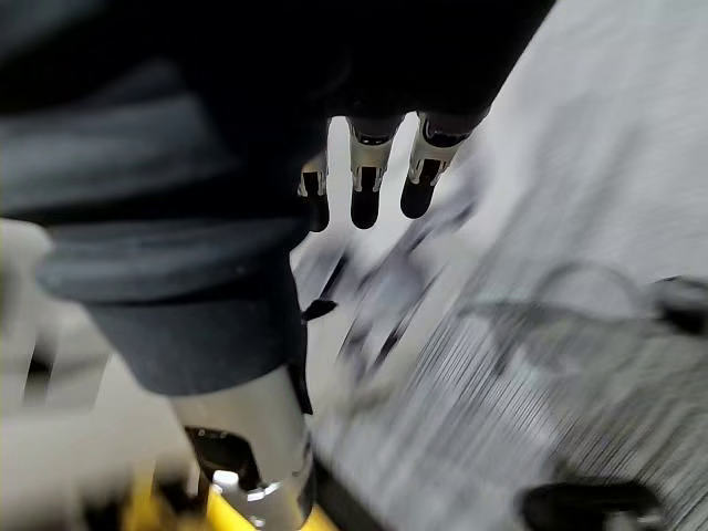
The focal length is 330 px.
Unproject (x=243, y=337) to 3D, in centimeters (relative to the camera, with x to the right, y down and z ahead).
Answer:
(-1.9, 1.1, 6.2)

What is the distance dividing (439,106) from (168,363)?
0.081 m

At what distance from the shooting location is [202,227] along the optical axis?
0.053 meters

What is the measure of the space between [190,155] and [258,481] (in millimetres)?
68

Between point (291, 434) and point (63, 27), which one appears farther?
point (291, 434)

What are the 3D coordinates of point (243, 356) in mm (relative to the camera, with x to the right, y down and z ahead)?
(-19, 15, 63)

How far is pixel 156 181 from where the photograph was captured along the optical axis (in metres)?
0.047

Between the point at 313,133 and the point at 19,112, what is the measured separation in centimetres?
3.9

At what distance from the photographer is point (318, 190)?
0.497 ft

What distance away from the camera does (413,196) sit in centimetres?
15.6

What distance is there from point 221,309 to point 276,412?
0.028 m

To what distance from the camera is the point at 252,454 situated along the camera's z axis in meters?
0.071

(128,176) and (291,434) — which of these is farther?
(291,434)

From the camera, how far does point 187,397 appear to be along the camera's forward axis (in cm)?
6.3

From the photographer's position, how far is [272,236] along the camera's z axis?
2.29 inches

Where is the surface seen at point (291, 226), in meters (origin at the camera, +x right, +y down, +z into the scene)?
(-0.010, -0.009, 0.060)

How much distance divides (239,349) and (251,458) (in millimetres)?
27

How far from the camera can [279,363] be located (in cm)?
6.9

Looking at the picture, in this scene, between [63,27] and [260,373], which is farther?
[260,373]

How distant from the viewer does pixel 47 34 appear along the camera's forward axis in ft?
0.114
